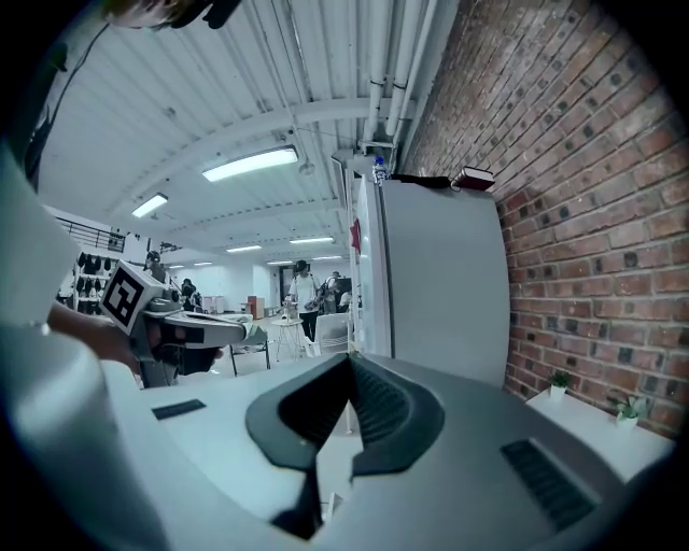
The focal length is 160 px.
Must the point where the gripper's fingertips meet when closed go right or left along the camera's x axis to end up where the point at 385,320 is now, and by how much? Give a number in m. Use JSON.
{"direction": "right", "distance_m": 0.118}

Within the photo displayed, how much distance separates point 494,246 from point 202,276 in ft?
18.126

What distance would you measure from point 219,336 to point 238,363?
293.9 cm

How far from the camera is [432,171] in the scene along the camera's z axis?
3.518 ft

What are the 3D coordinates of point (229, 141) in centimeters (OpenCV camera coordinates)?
(-132.9, -151.1, 128.7)

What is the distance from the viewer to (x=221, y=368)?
1.930 meters

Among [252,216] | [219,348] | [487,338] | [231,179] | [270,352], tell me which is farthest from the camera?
[252,216]

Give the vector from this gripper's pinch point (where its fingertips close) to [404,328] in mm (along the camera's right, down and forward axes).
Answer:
(175, 106, 359)

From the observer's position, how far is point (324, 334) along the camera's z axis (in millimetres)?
1670

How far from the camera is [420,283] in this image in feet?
1.563

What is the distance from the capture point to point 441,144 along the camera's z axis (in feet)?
2.815

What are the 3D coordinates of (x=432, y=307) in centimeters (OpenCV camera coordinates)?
(26.0, 9.8, 47.0)

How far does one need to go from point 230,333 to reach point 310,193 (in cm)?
311.7

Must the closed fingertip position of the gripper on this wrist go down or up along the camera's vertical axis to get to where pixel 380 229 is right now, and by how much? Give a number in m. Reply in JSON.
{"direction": "up", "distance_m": 0.195}

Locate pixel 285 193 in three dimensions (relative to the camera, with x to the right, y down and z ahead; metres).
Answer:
(-1.145, -1.521, 2.719)

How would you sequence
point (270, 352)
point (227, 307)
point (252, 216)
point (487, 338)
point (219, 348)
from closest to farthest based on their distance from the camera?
1. point (219, 348)
2. point (487, 338)
3. point (270, 352)
4. point (252, 216)
5. point (227, 307)

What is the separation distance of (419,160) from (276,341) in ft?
12.874

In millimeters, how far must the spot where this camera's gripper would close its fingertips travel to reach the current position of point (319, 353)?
1736

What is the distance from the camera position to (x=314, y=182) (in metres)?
2.491

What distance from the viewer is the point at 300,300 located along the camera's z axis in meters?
2.648

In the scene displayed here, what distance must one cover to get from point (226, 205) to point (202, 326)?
3.851 metres

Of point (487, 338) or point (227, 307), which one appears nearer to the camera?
point (487, 338)

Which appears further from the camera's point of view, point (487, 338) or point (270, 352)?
point (270, 352)

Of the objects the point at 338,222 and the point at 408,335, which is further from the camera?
the point at 338,222

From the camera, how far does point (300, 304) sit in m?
2.639

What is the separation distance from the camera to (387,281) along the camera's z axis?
47.7 cm

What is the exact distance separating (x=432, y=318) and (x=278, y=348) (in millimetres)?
3070
